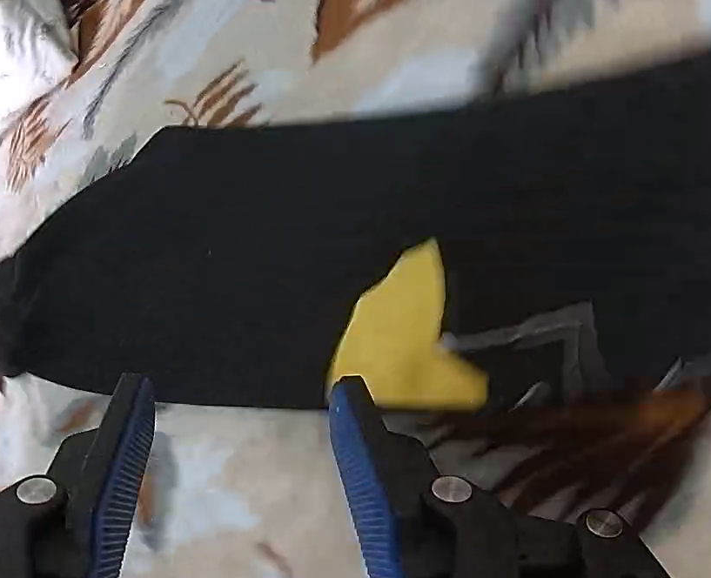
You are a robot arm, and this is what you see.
How far does the spot at column 605, row 34 lie from the point of view of this shot? Give it in cm.
17.7
How far off is the spot at column 206, row 143 from whoever took this picture? Give it in cm.
28.7
How far into the scene is the spot at column 167, row 562, counting from the camera? Give it in cm.
22.6
Guess how far the spot at column 528, row 386 is from the lens. Give it in cm.
16.3
camera to the spot at column 489, row 420 distance pls
Give it in cm.
17.0
quick q: the spot at column 546, row 211 under 10 cm from the cam? True or false?
false
Report the depth value at the spot at column 531, row 226. Give it in cm.
17.1
Distance, the spot at column 531, row 226 to the spot at column 489, row 420? Give it in cm.
6.4
